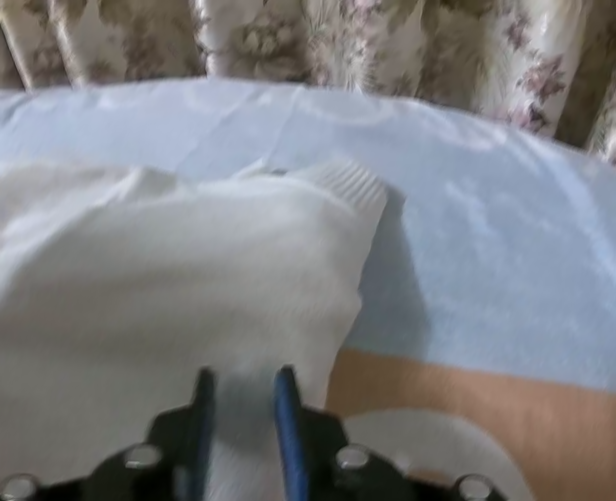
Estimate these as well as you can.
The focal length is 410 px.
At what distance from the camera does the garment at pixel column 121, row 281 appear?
14.4 centimetres
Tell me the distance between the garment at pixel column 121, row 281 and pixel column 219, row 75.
49.4 centimetres
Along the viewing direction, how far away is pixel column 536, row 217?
25.1 centimetres
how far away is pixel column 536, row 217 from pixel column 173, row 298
24.1 centimetres
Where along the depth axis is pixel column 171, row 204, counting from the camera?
17.6 centimetres
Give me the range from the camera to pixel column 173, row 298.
14.1 centimetres
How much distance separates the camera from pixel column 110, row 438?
11.7 centimetres
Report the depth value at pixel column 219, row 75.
55.2 centimetres
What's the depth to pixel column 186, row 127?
30.8 centimetres
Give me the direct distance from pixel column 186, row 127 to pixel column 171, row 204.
15.7 centimetres
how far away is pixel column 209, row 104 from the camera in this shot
33.1 centimetres
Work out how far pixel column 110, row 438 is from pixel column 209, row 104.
28.9 centimetres
